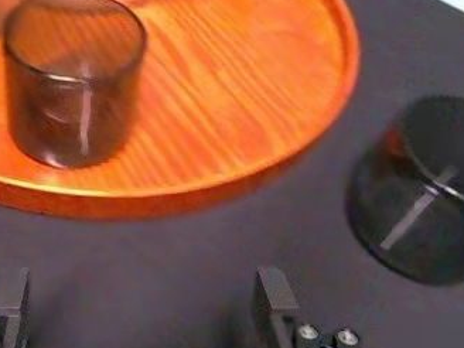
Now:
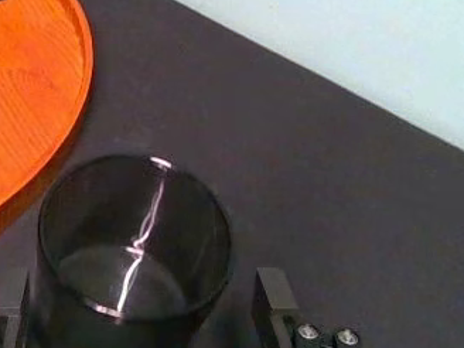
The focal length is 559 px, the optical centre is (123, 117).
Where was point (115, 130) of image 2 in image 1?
[376, 86]
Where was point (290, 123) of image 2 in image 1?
out of view
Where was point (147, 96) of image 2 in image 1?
[396, 59]
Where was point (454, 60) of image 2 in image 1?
out of view
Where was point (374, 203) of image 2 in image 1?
out of view
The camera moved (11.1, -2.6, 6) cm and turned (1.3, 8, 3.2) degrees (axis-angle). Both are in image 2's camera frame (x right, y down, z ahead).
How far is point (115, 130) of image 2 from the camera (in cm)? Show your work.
In image 1: (376, 86)
Lens distortion: small
Without the rotation = (376, 86) rotated by (-1.3, -8, -3.2) degrees = (285, 89)
Parallax in x = 285 - 115 = 170 px
Pixels from centre = 285 - 123 = 162 px
Depth = (focal length * move right - pixels from centre * move ahead) / parallax = (559 * 11.1 - 162 * 6) / 170 = (6204.9 - 972) / 170 = 5232.9 / 170 = 30.8 cm
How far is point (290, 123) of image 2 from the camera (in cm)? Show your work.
In image 1: out of view, so can't triangulate
Depth by eye: about 33.0 cm
